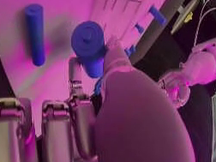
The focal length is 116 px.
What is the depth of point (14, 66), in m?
0.097
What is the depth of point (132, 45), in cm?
32.7
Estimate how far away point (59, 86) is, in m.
0.198
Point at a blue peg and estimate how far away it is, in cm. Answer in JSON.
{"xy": [34, 33], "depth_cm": 7.7}
